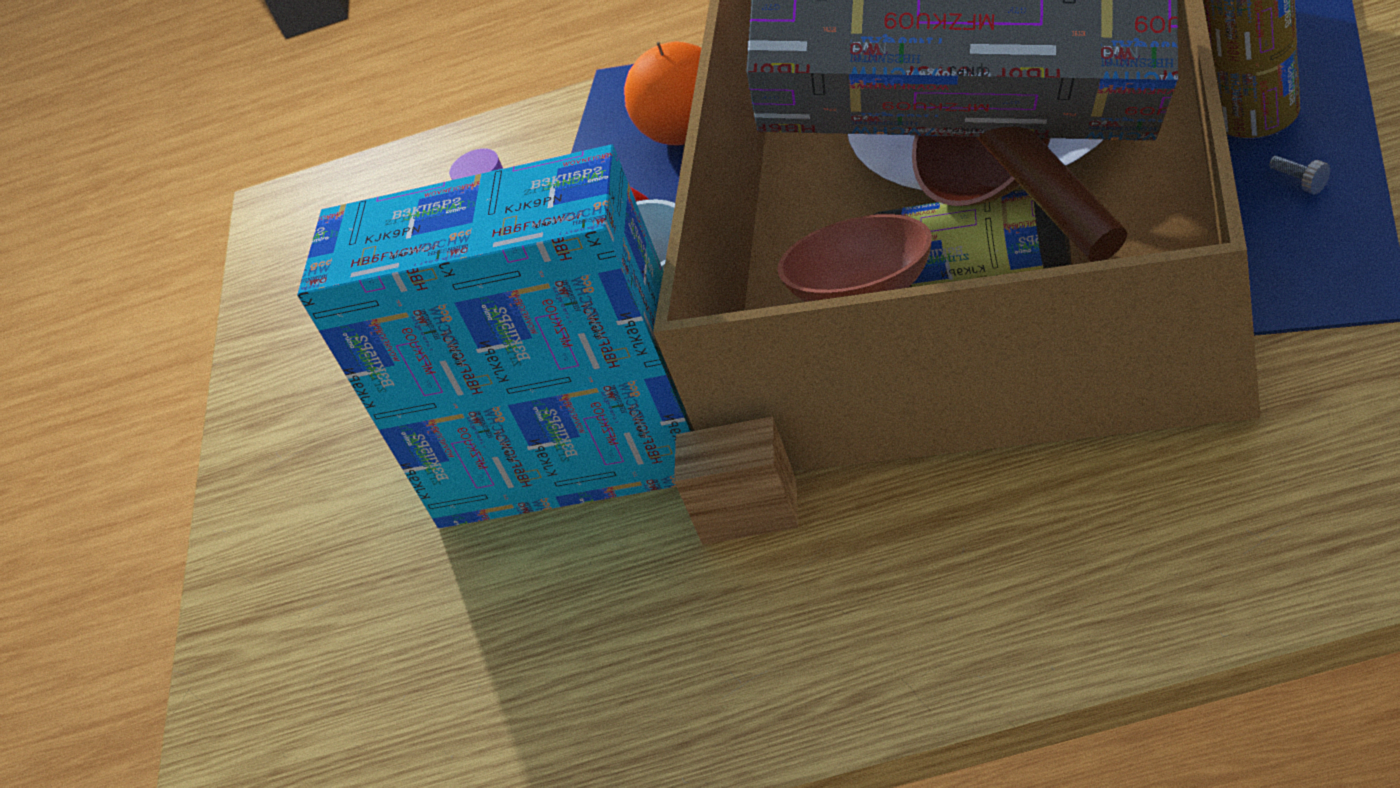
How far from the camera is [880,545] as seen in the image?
923mm

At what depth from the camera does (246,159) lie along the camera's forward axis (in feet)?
8.467

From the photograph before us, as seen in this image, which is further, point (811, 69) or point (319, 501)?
point (319, 501)

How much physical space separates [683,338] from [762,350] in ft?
0.138

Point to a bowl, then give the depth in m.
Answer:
(856,257), 1.007 m

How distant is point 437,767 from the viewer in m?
0.904

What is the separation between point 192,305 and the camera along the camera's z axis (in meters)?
2.355

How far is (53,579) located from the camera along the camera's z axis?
6.699 feet

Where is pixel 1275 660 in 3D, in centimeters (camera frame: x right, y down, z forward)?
(27.2, 12.6, 81.4)

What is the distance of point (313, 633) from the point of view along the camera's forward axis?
0.996 m

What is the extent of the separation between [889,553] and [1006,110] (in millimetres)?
248

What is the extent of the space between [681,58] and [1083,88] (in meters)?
0.357

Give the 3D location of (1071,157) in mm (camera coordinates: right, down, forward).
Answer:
(228, -145, 1055)

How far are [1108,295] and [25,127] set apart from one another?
2422mm

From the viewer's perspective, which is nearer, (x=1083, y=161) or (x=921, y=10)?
(x=921, y=10)

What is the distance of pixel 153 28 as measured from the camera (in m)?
2.968

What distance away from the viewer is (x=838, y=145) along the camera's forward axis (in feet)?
3.827

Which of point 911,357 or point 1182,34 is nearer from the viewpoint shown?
point 911,357
